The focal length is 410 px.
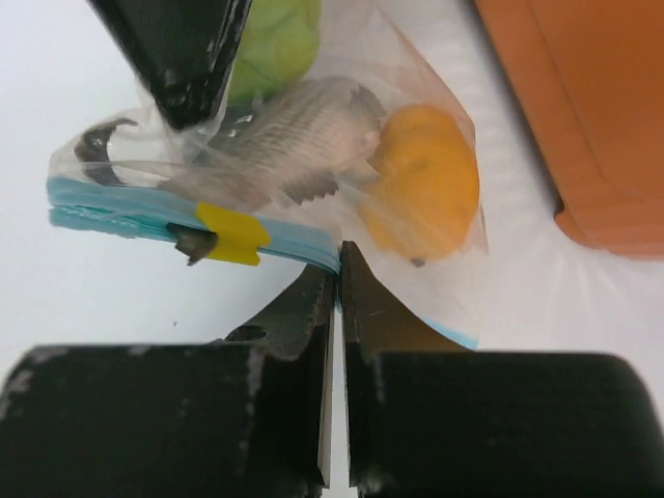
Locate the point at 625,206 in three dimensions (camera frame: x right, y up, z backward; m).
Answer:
(0.168, 0.026, -0.234)

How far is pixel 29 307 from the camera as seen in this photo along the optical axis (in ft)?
0.664

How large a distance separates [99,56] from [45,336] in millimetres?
158

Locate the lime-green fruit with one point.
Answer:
(275,42)

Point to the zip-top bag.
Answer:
[348,213]

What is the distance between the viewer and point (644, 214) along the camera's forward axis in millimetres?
225

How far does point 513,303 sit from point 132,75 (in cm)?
28.1

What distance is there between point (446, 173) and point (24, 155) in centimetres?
23.0

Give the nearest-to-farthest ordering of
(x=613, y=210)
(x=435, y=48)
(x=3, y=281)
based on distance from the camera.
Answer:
(x=3, y=281)
(x=613, y=210)
(x=435, y=48)

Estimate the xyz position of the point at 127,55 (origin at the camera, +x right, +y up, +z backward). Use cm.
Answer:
(-5.1, 4.7, -9.7)

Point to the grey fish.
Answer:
[301, 130]

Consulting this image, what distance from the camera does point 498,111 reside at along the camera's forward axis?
30.0cm

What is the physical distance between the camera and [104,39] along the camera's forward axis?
0.764ft

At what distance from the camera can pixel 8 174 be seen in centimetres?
20.9

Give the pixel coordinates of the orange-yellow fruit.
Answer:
(420, 182)

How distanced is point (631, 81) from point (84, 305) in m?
0.301

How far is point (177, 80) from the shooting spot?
3.97 inches

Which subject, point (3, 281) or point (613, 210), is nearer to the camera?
point (3, 281)

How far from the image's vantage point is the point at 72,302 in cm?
20.8

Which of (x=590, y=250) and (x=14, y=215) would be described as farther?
(x=590, y=250)

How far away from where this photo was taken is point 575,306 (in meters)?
0.291
